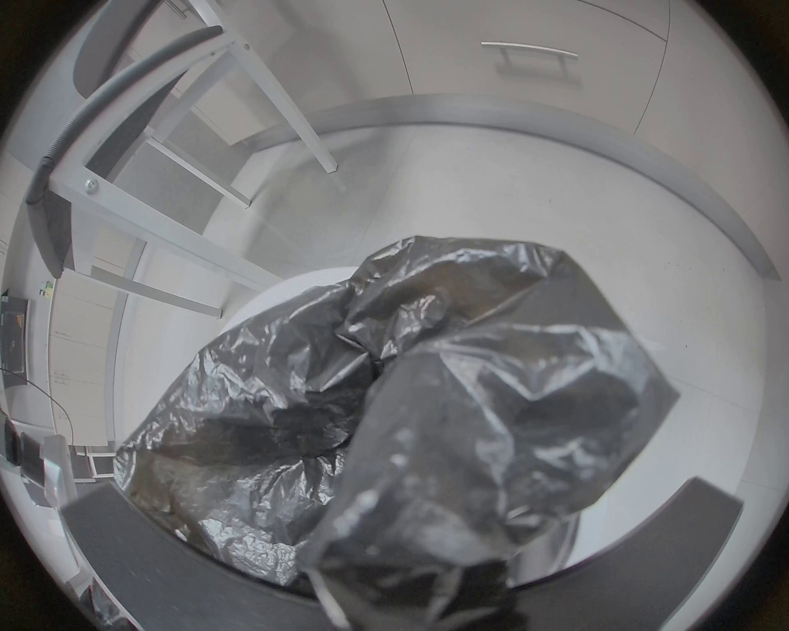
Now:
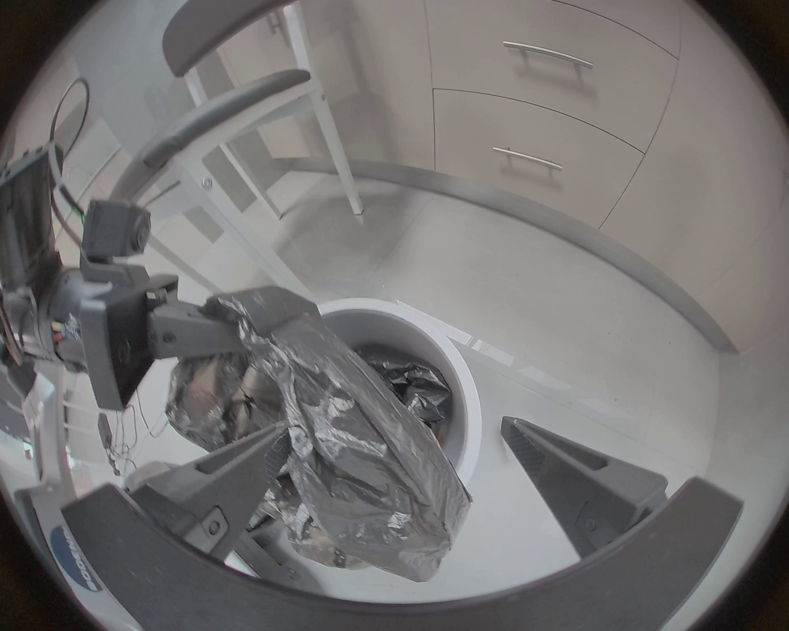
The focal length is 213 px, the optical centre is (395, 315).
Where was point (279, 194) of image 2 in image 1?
[245, 181]
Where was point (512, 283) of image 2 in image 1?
[545, 213]
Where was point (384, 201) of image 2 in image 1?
[360, 149]
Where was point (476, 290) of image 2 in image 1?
[501, 228]
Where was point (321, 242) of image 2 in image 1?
[297, 216]
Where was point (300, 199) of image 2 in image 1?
[267, 178]
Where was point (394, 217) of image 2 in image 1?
[376, 163]
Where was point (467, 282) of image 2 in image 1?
[488, 221]
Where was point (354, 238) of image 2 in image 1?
[333, 200]
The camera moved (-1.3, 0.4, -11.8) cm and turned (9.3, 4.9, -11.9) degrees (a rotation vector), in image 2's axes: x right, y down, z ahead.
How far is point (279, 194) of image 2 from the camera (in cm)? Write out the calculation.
In image 1: (245, 181)
Lens distortion: too large to triangulate
Depth ≈ 79.3 cm
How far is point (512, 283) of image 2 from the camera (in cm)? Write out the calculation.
In image 1: (545, 213)
Lens distortion: too large to triangulate
Depth ≈ 47.1 cm
